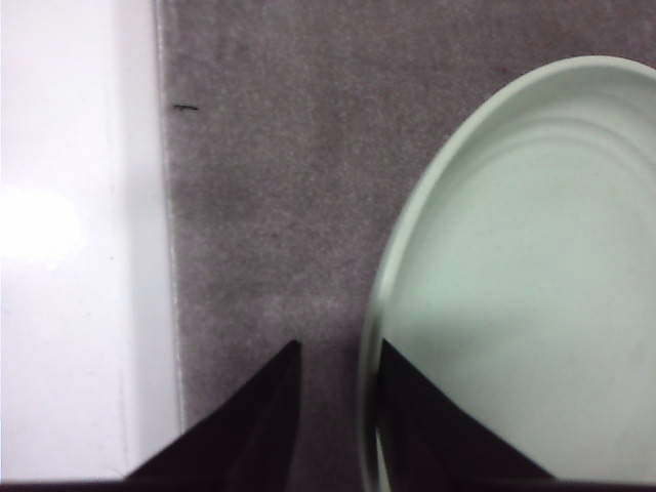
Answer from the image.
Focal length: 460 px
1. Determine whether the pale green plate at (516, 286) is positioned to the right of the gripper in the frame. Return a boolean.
true
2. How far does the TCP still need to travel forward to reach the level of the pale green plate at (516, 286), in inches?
1.3 in more.
